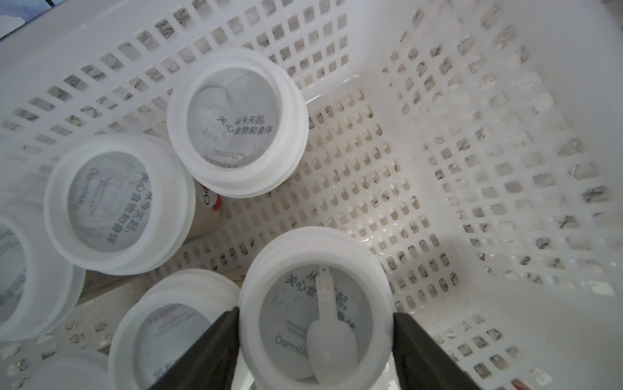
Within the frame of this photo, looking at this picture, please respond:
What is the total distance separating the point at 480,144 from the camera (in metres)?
0.116

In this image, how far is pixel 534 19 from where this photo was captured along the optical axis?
7.7cm

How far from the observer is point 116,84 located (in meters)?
0.116

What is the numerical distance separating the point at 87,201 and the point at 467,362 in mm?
233

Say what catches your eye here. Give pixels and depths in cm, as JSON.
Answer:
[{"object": "basket", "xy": [505, 135], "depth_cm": 10.2}]

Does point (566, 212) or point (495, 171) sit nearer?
point (566, 212)

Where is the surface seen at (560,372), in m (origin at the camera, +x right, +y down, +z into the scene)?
(0.121, 0.080, 0.107)

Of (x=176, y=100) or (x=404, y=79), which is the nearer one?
(x=176, y=100)

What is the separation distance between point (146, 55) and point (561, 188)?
0.199 meters

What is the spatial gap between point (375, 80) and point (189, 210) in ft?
0.525

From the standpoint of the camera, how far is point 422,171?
16.8 centimetres

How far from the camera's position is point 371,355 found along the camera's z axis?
8.4 centimetres

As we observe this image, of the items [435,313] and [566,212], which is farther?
[435,313]

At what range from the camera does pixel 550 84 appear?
0.081 metres

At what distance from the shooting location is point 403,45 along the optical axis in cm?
13.5

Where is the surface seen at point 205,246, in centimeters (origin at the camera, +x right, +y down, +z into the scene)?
(-9.5, 3.9, 19.1)

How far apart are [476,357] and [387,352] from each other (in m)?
0.093

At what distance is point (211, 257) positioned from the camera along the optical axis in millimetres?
189
